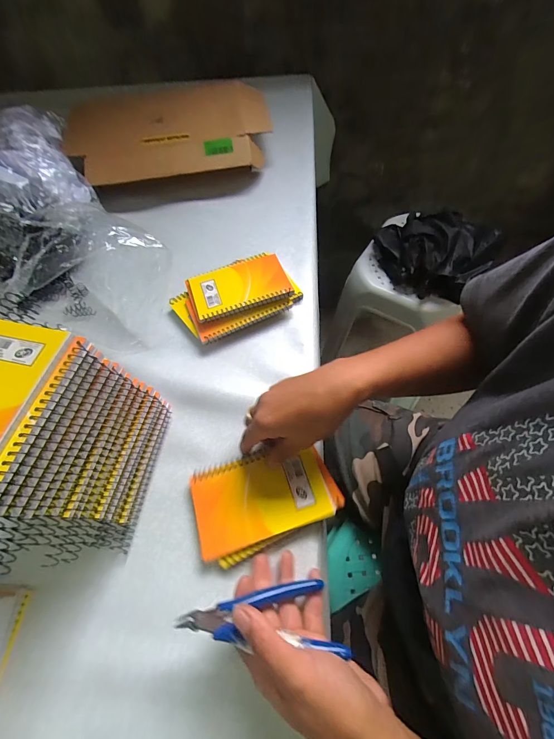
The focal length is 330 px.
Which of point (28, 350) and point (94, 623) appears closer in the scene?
point (28, 350)

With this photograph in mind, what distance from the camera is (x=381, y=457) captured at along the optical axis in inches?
19.19

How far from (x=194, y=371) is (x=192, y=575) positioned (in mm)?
221

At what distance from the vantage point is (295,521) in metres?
0.31

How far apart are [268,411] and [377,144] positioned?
1.16 m

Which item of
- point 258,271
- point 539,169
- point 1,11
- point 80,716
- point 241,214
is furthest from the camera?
point 539,169

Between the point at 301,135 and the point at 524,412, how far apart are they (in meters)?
0.70

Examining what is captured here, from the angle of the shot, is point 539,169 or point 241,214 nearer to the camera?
point 241,214

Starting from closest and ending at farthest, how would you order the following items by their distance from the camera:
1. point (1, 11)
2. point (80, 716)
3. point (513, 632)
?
point (513, 632) < point (80, 716) < point (1, 11)

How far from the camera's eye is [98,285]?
47.5cm

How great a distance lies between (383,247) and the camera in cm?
78.4

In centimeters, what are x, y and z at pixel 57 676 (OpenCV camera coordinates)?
(-19.0, 26.6, 28.2)

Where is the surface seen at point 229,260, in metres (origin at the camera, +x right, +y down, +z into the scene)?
(-0.077, -0.178, 0.531)

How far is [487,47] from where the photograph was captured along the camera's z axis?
85.4cm

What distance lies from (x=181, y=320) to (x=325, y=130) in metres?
0.91

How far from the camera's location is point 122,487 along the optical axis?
311 millimetres

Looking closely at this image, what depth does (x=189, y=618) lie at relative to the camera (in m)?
0.25

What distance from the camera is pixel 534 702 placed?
15.9 centimetres

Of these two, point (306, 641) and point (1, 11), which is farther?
point (1, 11)

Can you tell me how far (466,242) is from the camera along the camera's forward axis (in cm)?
73.2

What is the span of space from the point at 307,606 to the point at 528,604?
6.70 inches

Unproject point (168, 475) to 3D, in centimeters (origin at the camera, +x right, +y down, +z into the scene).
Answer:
(-11.8, 11.6, 35.5)

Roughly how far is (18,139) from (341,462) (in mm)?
692
